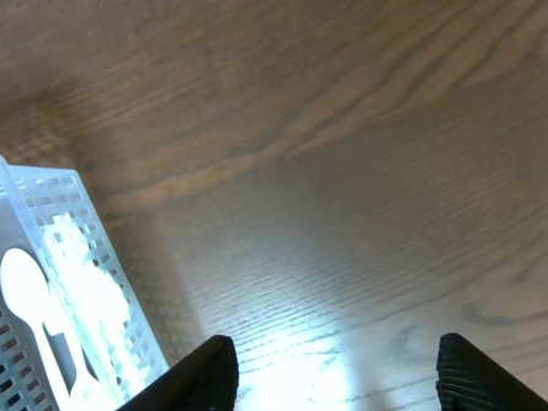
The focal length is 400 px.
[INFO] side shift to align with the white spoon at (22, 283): left: 0.264 metres
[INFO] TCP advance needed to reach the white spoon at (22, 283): 0.211 metres
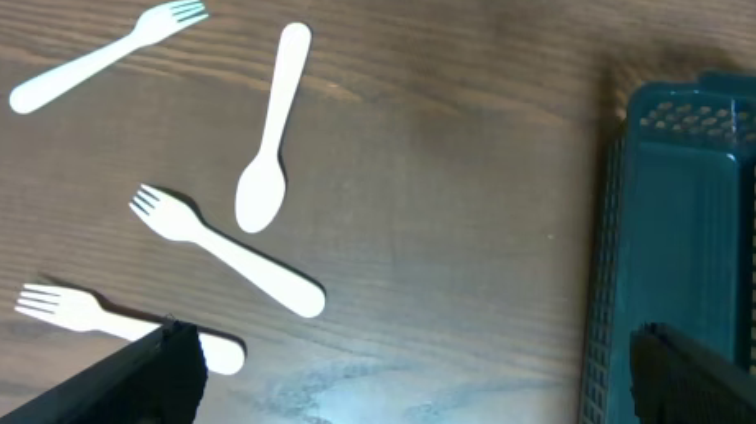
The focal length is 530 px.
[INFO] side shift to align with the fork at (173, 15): left: 0.183 metres
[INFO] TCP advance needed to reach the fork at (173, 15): 0.349 metres
